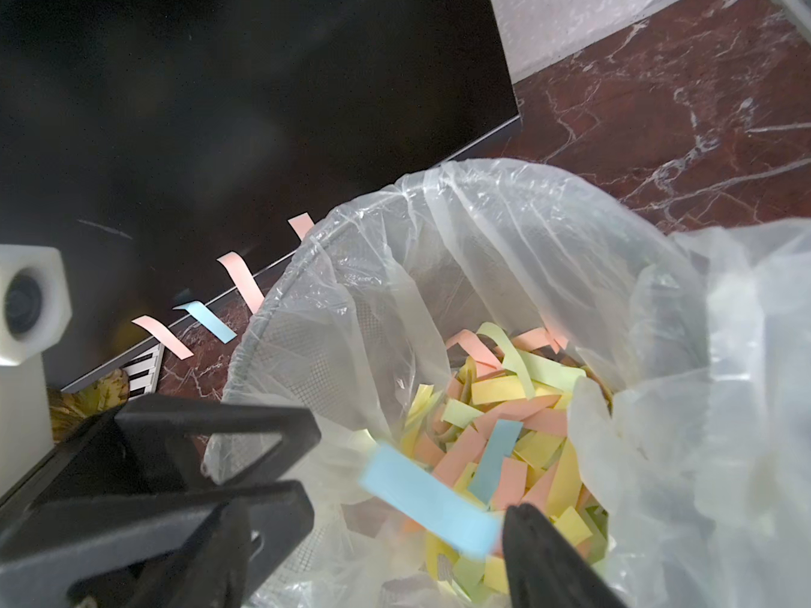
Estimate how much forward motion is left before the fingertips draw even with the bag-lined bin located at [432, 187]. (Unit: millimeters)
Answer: Around 160mm to go.
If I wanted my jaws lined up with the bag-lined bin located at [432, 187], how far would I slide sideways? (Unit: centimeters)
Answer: I'd say 3.1cm to the right.
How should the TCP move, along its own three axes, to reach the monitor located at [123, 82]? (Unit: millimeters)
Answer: It's 153mm to the left, 82mm up and 206mm forward in the gripper's frame.
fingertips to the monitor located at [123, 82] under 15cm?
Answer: no
